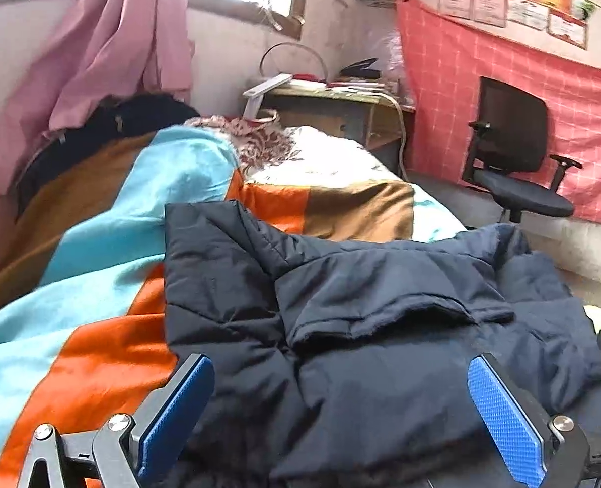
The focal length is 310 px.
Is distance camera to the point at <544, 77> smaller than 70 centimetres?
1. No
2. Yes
1
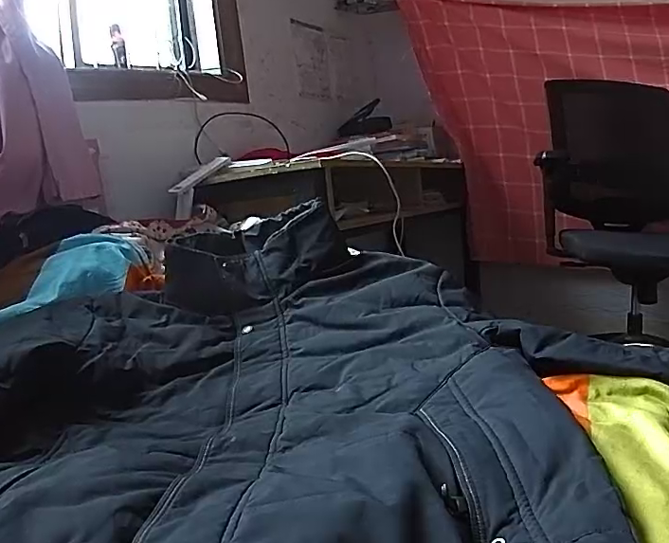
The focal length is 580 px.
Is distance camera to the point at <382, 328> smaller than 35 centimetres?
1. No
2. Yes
1
